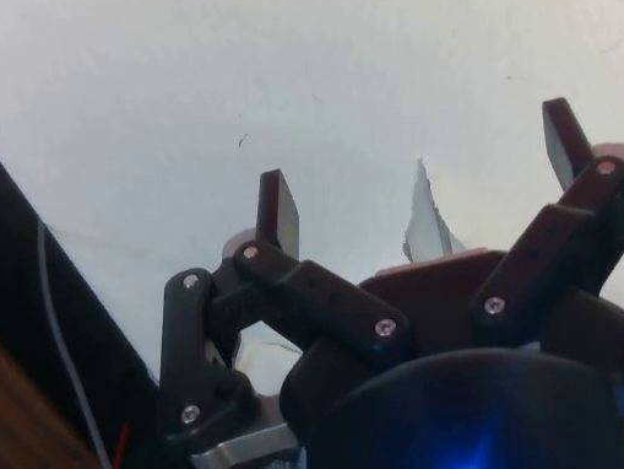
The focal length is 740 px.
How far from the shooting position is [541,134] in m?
0.62

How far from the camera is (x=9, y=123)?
66.4 centimetres

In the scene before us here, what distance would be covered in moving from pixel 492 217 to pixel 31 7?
1.390 ft

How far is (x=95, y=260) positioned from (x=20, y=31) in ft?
0.85

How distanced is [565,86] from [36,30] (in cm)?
41.6

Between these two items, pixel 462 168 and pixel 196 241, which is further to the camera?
pixel 196 241

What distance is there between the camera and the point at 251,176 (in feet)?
2.22

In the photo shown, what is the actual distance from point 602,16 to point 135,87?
36.7cm

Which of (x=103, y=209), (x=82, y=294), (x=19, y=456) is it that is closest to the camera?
(x=103, y=209)

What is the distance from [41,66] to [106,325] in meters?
0.34

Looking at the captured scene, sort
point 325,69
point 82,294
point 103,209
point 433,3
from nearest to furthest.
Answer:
point 433,3 < point 325,69 < point 103,209 < point 82,294

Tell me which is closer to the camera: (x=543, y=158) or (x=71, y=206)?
(x=543, y=158)

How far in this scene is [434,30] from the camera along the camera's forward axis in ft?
1.85

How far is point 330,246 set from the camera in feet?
2.39

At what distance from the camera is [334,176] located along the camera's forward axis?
668 mm

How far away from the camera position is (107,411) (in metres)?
1.20

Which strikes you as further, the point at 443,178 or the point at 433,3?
the point at 443,178

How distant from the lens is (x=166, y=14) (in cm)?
57.6

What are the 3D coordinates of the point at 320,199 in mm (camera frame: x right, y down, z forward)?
(8, -32, 689)

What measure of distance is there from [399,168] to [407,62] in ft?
0.34

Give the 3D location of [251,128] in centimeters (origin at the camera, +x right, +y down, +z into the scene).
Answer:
(-5.1, -9.1, 64.2)

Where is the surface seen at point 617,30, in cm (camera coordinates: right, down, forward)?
(22.3, -14.9, 55.1)

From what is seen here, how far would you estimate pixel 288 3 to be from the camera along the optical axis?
22.07 inches
